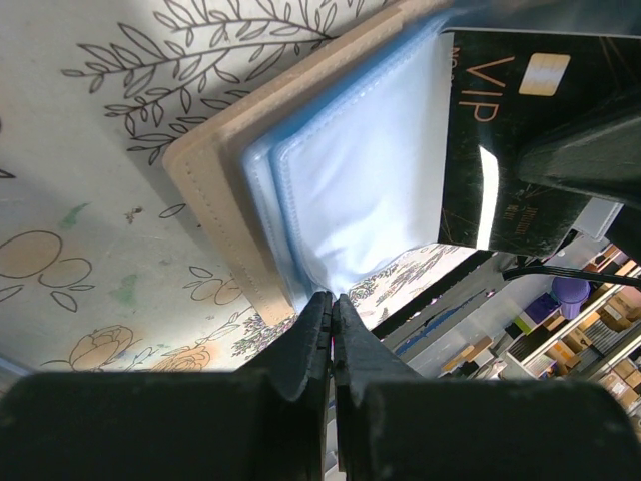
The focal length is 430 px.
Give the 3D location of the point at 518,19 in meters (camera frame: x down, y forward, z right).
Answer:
(-0.056, 0.106, 0.050)

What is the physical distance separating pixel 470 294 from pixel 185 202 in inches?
11.59

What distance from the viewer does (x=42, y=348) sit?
105 millimetres

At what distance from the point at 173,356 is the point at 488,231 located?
11.5cm

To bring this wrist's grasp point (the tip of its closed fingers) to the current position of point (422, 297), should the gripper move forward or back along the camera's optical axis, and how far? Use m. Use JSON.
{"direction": "forward", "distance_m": 0.138}

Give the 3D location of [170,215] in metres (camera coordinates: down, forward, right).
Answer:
(-0.006, 0.098, -0.034)

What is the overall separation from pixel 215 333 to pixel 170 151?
83 mm

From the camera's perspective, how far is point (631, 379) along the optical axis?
10.675 feet

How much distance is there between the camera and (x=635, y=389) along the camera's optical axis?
10.602 feet

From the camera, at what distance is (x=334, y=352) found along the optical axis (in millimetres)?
96

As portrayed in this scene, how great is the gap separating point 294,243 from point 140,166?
0.044 m

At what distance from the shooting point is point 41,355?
107 millimetres

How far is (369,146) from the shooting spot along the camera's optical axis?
10.7cm

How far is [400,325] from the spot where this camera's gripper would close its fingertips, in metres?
0.160

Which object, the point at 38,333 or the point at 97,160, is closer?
the point at 97,160

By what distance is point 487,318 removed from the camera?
0.526 metres

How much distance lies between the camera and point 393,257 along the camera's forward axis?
15.3cm

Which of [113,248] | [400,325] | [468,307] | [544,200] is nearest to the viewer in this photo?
[113,248]

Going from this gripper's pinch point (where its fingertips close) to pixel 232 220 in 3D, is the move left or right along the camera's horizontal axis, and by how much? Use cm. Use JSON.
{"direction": "left", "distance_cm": 2.4}

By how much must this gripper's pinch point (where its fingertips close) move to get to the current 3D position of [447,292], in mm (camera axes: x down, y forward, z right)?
(16, 153, 87)

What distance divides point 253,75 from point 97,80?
28mm

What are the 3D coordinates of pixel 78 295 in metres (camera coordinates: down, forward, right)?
(0.012, 0.100, -0.055)

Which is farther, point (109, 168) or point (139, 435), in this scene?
point (109, 168)

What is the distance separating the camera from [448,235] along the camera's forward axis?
0.152 m

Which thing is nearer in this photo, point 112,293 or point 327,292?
point 112,293

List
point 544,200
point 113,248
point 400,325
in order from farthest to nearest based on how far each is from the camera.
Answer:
point 400,325
point 544,200
point 113,248

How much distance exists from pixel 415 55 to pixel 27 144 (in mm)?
77
